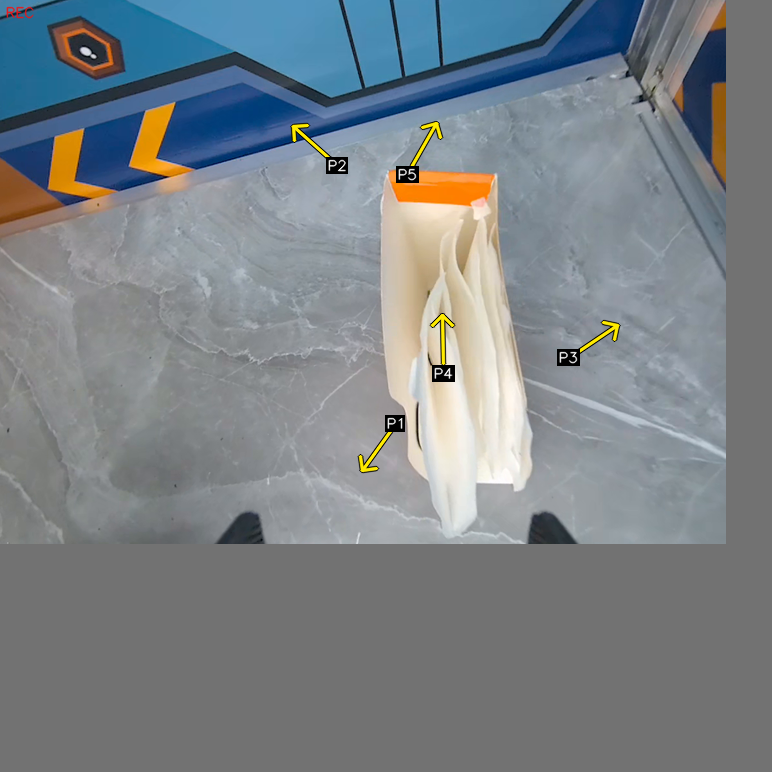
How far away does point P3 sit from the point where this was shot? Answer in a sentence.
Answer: The distance from the camera to point P3 is 28.0 centimetres.
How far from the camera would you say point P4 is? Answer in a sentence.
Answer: Seen from the camera, point P4 lies at a depth of 19.7 centimetres.
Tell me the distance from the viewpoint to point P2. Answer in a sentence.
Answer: By my estimate, point P2 is 42.6 centimetres from the camera.
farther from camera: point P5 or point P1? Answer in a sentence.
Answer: Of point P5 and point P1, the camera is farther from point P5.
